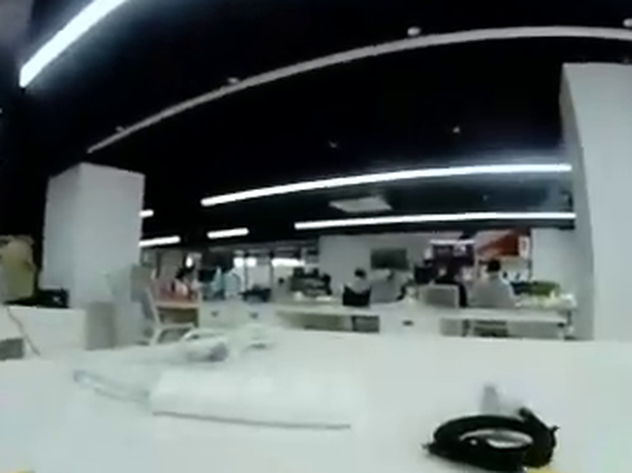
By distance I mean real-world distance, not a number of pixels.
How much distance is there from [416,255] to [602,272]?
295.3 cm

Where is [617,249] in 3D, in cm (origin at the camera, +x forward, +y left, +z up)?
(232.8, -217.9, 1.2)

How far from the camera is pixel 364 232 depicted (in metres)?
5.448

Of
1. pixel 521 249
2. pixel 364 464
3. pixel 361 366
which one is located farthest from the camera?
pixel 521 249

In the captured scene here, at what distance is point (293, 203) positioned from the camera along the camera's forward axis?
18.122 feet

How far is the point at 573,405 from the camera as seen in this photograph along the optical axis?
0.365 metres

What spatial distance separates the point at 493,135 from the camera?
13.227 feet

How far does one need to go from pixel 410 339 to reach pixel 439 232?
4.451 m

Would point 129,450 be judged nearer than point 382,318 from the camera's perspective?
Yes

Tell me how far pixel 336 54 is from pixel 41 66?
232.9 centimetres

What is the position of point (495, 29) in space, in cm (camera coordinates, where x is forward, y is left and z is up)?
(252.2, -133.7, 158.2)

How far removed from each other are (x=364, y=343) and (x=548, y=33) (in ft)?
9.052

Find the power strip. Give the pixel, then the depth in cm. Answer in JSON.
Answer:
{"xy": [230, 395], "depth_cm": 36.4}

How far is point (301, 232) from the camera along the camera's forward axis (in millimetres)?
5550

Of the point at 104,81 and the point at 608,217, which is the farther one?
the point at 104,81

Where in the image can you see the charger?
(493, 437)

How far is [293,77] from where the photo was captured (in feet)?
11.575

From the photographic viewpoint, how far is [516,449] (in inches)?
8.94

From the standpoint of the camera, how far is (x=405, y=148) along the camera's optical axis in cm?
462.5
